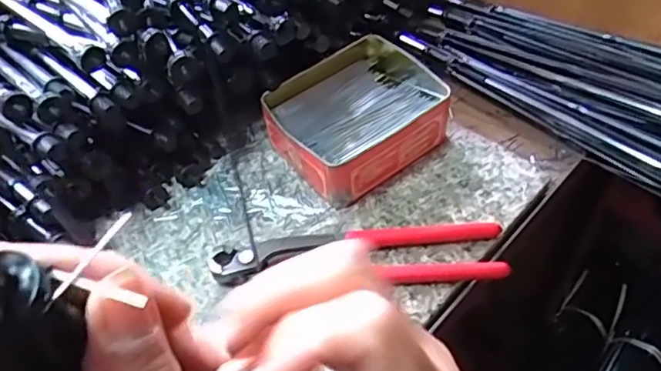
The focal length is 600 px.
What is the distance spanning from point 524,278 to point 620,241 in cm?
19.9

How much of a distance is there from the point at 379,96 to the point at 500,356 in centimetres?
71.3

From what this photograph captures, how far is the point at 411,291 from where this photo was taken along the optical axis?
401mm

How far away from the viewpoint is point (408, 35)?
22.61 inches

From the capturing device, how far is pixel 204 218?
0.451 metres

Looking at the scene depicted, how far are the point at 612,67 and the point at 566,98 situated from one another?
0.161 ft

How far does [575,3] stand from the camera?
56.1 centimetres

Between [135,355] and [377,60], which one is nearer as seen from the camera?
[135,355]

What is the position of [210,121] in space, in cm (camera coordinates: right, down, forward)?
(-9.9, -5.2, 49.7)

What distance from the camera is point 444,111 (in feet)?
1.484

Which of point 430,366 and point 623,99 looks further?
point 623,99

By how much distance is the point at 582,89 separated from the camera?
1.583 feet

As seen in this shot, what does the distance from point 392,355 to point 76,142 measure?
11.72 inches

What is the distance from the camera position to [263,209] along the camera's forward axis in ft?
1.476

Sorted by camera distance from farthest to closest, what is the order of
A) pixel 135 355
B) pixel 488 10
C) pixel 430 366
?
pixel 488 10
pixel 430 366
pixel 135 355

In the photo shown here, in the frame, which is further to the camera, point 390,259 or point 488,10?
point 488,10

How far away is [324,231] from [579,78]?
247 mm

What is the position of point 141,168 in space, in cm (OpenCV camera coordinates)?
(-14.7, -1.3, 46.9)

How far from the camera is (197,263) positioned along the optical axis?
425mm

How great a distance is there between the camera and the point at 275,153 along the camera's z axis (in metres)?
0.483

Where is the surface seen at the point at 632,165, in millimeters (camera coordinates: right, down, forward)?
(218, -15, 435)

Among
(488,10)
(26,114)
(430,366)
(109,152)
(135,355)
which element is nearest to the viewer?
(135,355)

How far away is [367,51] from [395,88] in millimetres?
39
